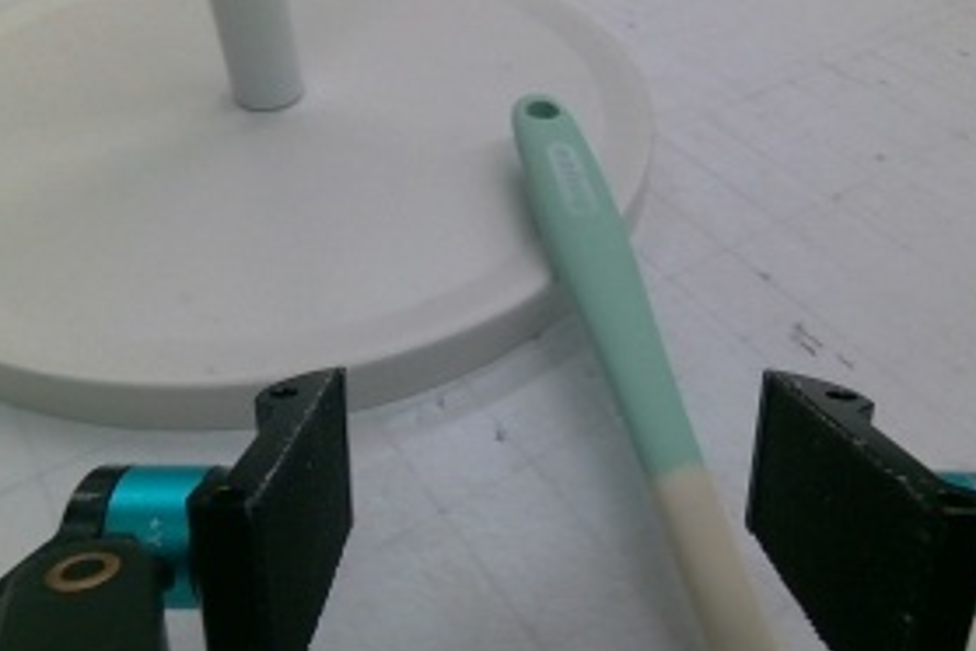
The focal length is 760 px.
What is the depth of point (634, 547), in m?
0.14
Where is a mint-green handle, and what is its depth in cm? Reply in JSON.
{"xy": [585, 232], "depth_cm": 15.8}
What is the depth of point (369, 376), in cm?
14.7
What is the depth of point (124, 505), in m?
0.08
